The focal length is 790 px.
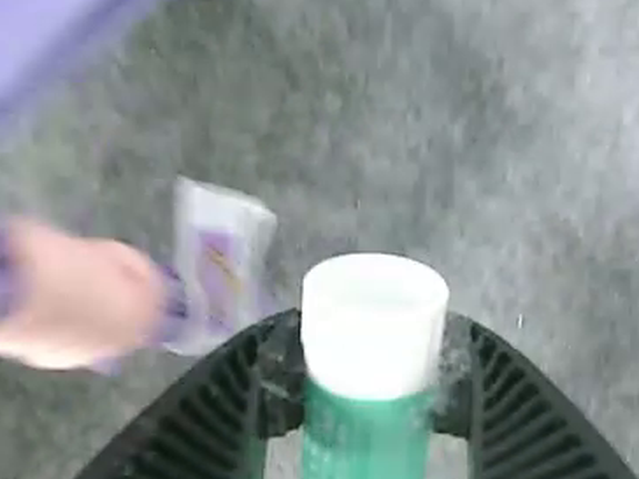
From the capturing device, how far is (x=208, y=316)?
0.237 m

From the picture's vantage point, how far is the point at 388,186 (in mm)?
234

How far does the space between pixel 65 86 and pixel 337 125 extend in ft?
0.264

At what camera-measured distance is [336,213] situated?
9.25 inches

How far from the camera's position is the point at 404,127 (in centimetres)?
23.3

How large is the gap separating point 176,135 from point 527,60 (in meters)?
0.107

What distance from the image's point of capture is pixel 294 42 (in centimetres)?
23.7

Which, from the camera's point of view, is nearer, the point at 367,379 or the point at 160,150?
the point at 367,379

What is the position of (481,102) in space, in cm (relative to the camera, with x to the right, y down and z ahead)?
(4.8, -4.1, 23.1)

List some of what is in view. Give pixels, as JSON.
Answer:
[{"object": "white cap", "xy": [371, 314]}]

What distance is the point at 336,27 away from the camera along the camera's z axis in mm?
236

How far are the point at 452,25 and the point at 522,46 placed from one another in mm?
22

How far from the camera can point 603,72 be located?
0.228m

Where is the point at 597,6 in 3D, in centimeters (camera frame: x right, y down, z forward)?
(8.3, -7.0, 22.8)

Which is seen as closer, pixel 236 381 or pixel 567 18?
pixel 236 381

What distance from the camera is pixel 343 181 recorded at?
0.771ft

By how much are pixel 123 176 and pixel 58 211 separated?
0.83 inches
